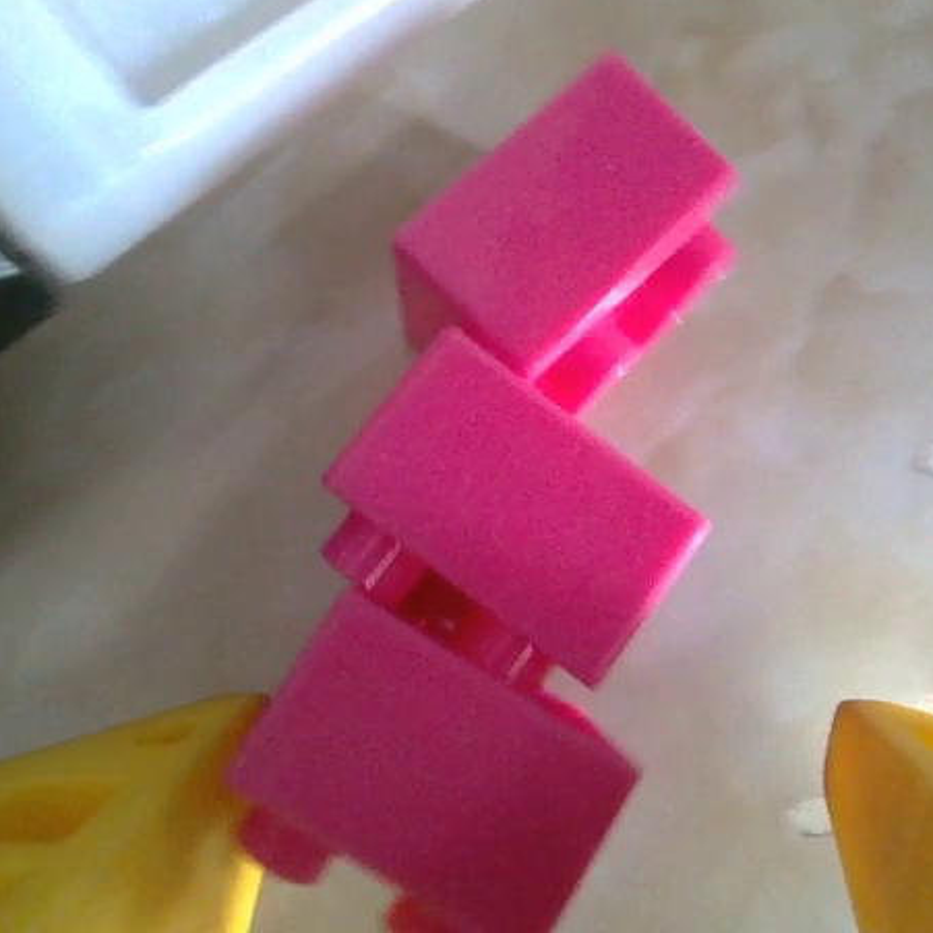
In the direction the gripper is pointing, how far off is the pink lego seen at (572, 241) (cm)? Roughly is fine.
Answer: 1 cm.
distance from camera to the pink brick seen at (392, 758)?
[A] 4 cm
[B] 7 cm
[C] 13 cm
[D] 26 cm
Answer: [B] 7 cm
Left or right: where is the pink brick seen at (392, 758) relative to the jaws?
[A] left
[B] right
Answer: [A] left
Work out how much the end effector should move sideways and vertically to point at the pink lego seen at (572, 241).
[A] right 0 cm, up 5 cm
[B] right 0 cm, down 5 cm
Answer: [A] right 0 cm, up 5 cm
